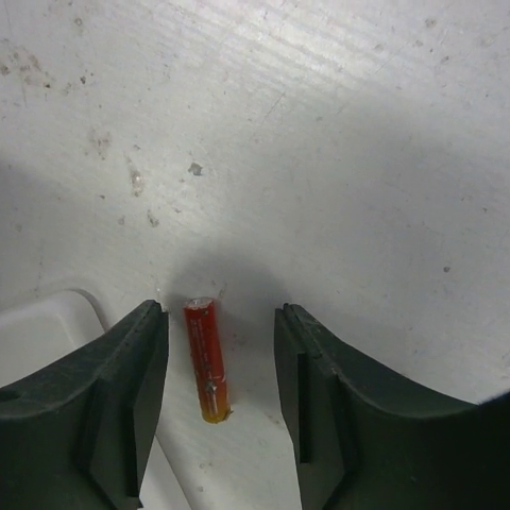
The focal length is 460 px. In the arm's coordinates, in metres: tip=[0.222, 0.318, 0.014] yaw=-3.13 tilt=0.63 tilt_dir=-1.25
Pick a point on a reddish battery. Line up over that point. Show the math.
Reddish battery: at (200, 310)
Spot straight below the gripper: (223, 305)
Offset right in the image ≈ -0.006 m
Offset up in the image ≈ 0.000 m
Image right, in the arm's axes = (cos(yaw), sin(yaw)) = (cos(-3.13), sin(-3.13)) = (-1.000, -0.012)
Image up, in the arm's axes = (-sin(yaw), cos(yaw)) = (0.012, -1.000)
Move = offset right · image right + offset up · image up = -0.006 · (-1.000, -0.012) + 0.000 · (0.012, -1.000) = (0.006, 0.000) m
New position = tip + move = (0.222, 0.318) + (0.006, 0.000) = (0.228, 0.318) m
Length of the move = √(0.006² + 0.000²) = 0.006 m
Lined up before moving (within 0.02 m)? 0.006 < 0.02, so yes
